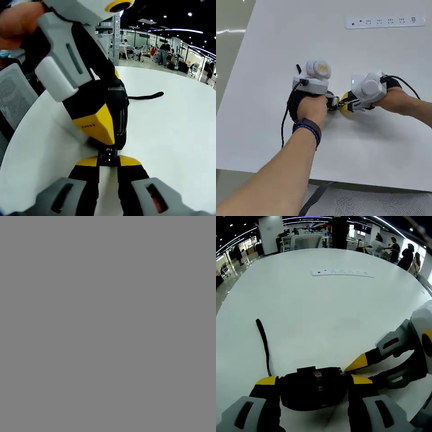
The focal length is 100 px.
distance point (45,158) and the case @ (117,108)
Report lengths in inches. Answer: 5.5 inches.
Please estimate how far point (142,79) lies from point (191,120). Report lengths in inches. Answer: 9.3 inches.
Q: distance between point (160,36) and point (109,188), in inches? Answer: 254.4 inches.
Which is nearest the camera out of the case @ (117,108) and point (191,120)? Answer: The case @ (117,108).
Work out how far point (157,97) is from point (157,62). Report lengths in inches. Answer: 187.7 inches.
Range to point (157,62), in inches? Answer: 150.2 inches.
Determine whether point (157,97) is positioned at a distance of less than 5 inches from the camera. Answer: No.
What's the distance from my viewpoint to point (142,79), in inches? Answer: 13.5 inches.
